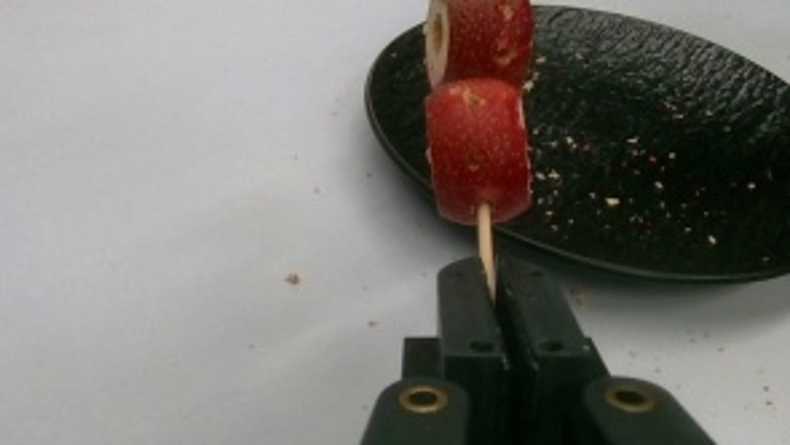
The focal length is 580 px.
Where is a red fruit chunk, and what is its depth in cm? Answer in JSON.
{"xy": [472, 105], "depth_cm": 9.8}
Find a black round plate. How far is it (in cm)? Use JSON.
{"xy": [697, 175], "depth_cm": 24.2}
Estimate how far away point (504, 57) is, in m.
0.107
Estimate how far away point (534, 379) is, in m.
0.077
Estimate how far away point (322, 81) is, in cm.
28.7
